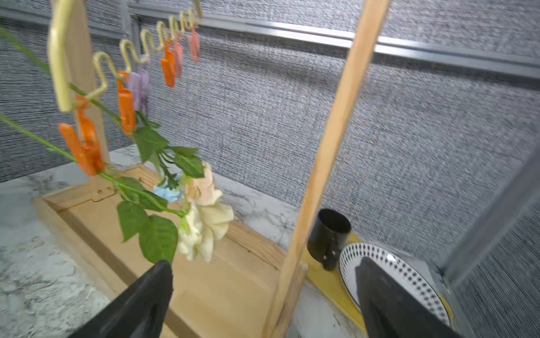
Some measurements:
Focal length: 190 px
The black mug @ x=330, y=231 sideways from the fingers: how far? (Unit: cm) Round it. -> 15 to the right
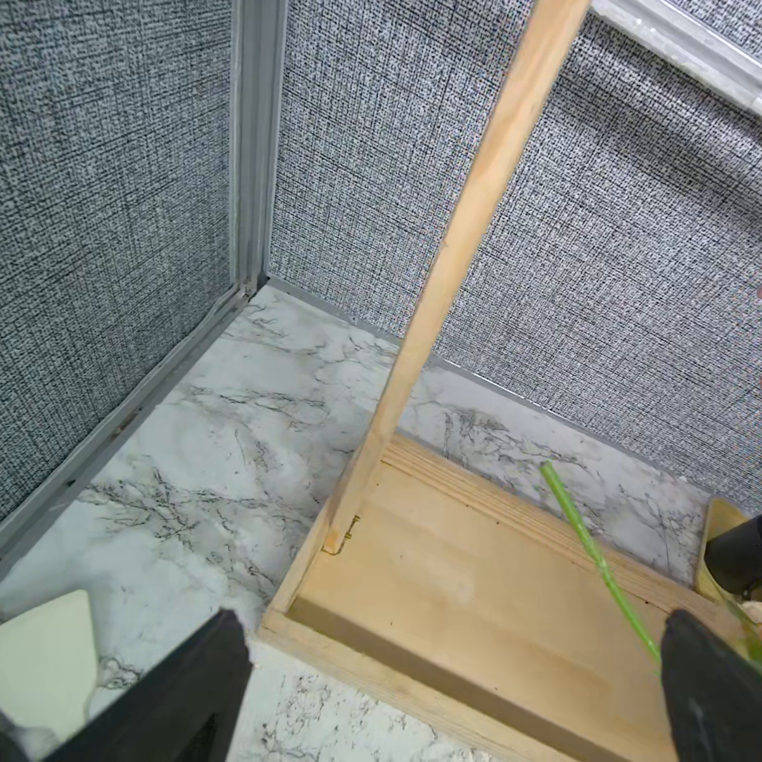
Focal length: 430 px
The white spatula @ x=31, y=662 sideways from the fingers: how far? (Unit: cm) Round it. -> 30 to the left
